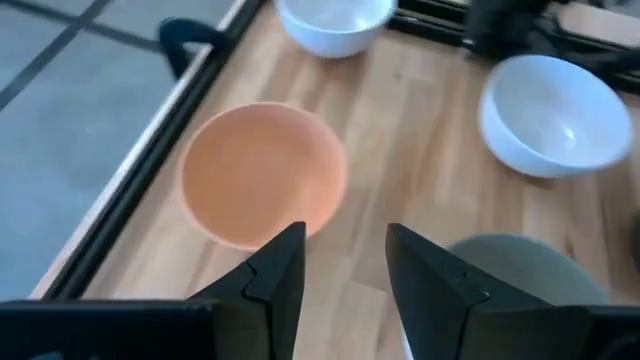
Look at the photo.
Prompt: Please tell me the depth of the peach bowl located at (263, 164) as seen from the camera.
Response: Approximately 0.360 metres.

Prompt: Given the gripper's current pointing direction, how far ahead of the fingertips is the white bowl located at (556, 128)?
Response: Approximately 0.310 metres.

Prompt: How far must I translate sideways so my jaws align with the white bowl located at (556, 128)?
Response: Right by 0.286 metres.

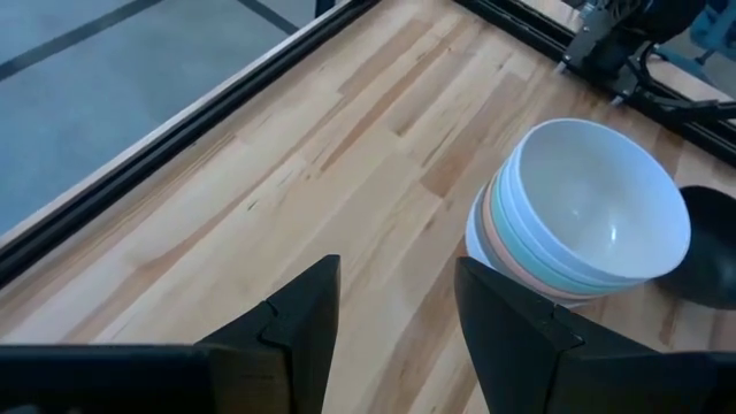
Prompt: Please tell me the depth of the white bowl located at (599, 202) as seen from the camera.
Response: Approximately 0.349 metres.

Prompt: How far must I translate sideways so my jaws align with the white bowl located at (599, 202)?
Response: Right by 0.205 metres.

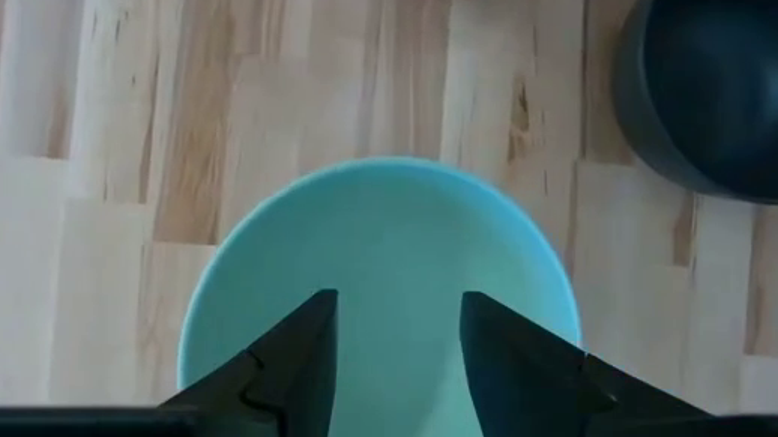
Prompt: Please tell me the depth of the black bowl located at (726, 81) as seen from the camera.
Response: Approximately 0.314 metres.

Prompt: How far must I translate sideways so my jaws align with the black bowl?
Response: Right by 0.226 metres.

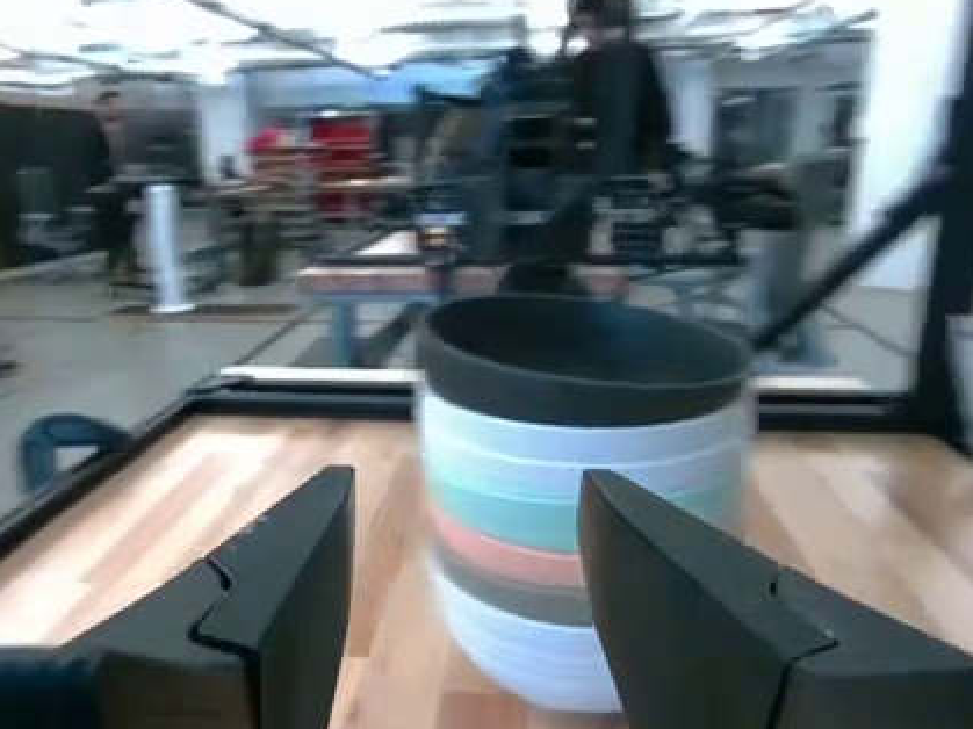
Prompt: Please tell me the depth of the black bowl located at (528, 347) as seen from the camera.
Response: Approximately 0.402 metres.

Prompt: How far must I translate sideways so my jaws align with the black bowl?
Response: Right by 0.051 metres.

